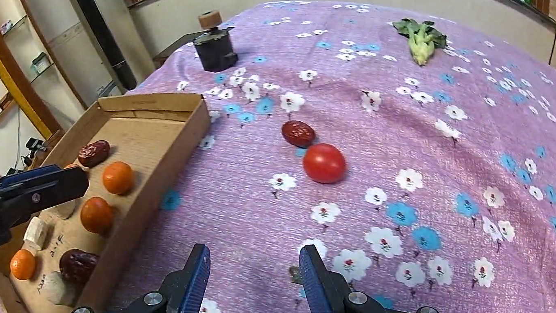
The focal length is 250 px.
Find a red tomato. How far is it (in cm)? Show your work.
Location: (324, 163)
Edges: (324, 143), (324, 183)
Size in pixels = 183 - 143 = 40 px
Actual size ≈ 2.9 cm
Distance from the camera = focal length × actual size / size in pixels = 250 × 2.9 / 40 = 18.1 cm
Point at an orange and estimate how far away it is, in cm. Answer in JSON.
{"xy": [118, 174], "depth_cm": 21.7}
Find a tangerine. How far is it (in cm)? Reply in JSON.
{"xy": [95, 211], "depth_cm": 19.3}
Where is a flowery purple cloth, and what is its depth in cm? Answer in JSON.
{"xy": [449, 213], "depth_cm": 14.1}
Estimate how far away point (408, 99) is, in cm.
22.3
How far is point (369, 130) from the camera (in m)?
0.201
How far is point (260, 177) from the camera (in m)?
0.209
